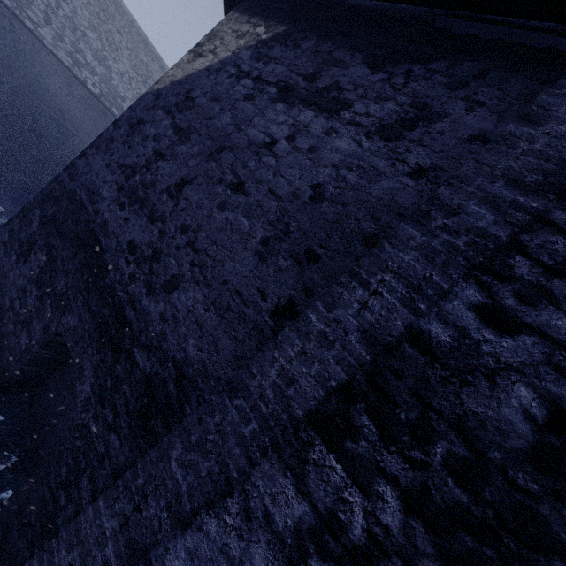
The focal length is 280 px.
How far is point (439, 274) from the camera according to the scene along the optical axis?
146cm

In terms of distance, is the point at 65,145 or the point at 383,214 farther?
the point at 65,145

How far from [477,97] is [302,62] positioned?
2.35m

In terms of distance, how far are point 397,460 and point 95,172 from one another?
5.91 metres

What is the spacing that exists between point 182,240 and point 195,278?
1.91ft

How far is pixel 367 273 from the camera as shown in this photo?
5.30 feet

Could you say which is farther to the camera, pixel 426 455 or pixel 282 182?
pixel 282 182

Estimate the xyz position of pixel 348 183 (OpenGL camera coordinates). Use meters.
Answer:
(0.64, 0.97, -2.76)

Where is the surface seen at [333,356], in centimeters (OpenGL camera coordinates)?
(27, -39, -150)

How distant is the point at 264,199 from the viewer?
3109 millimetres

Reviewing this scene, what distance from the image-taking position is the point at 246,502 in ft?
4.55

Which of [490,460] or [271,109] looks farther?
[271,109]

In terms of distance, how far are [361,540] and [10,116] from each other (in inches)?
662

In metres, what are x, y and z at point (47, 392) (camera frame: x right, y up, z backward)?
(-3.27, -1.52, -3.93)

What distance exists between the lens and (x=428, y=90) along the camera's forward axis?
281cm

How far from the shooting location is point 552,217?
53.8 inches

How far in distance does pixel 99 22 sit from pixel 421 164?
92.6 feet

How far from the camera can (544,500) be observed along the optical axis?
1018mm

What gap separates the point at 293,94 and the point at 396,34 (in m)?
1.33

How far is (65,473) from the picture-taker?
9.27 ft

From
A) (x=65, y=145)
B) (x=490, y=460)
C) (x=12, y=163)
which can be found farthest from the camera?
(x=65, y=145)

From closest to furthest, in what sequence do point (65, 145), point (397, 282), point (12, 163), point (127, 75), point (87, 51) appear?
point (397, 282)
point (12, 163)
point (65, 145)
point (87, 51)
point (127, 75)

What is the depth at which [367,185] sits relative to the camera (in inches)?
105
